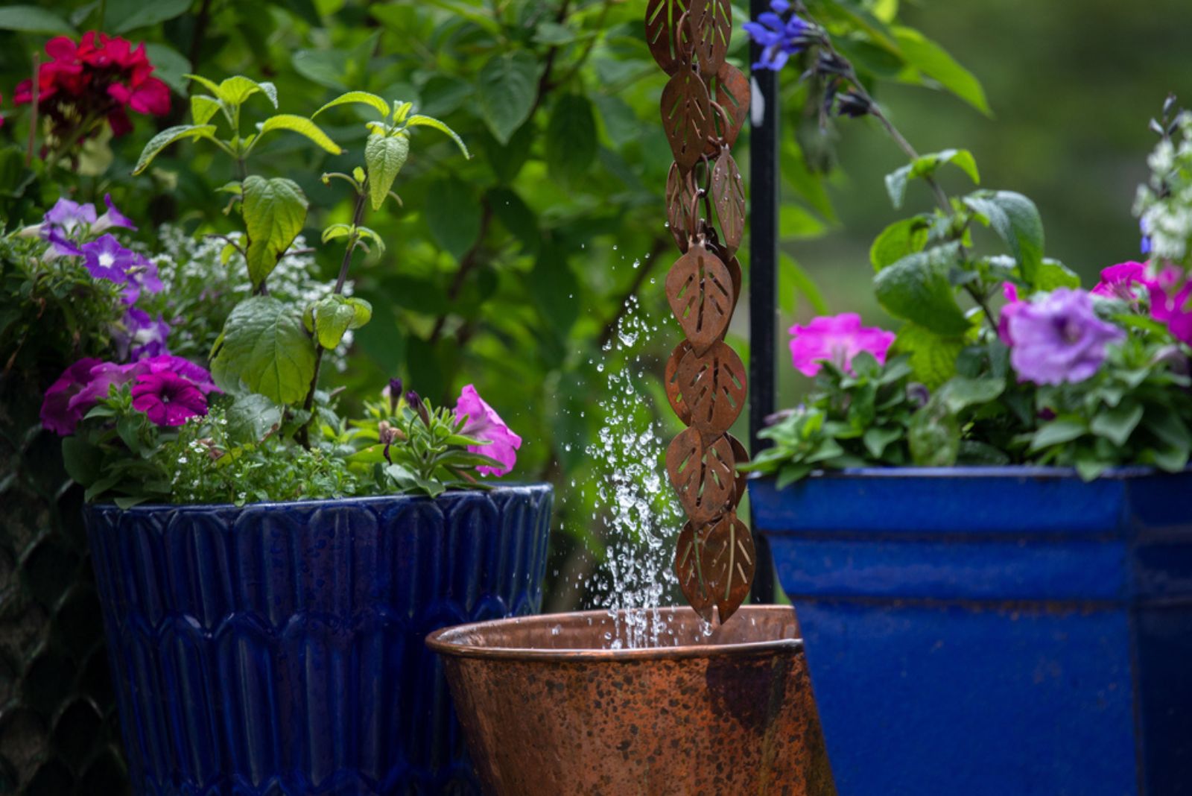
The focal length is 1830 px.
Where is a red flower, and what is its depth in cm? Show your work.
Pixel: (94, 83)
Endpoints: (17, 86), (165, 83)
Size in the image = √((165 - 17)² + (86 - 83)²) = 148 px
Physical size ≈ 12.8 cm
Distance = focal length · physical size / size in the image = 1830 · 12.8 / 148 = 158.3 cm
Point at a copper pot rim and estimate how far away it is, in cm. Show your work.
Pixel: (613, 656)
Endpoints: (427, 645), (799, 638)
Size in the image = √((799 - 427)² + (645 - 638)²) = 372 px
Physical size ≈ 24.0 cm
Distance = focal length · physical size / size in the image = 1830 · 24.0 / 372 = 118.1 cm
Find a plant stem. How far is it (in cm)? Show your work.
Pixel: (334, 291)
Endpoints: (301, 443), (365, 184)
Size in the image = √((365 - 301)² + (443 - 184)²) = 267 px
Physical size ≈ 20.1 cm
Distance = focal length · physical size / size in the image = 1830 · 20.1 / 267 = 137.8 cm
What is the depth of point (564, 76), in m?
1.88
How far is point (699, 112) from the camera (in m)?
1.28
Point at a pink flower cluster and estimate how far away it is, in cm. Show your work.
Pixel: (149, 391)
Endpoints: (42, 400), (214, 384)
Size in the image = √((214 - 42)² + (400 - 384)²) = 173 px
Physical size ≈ 12.9 cm
Distance = focal length · physical size / size in the image = 1830 · 12.9 / 173 = 136.5 cm
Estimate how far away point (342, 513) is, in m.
1.28
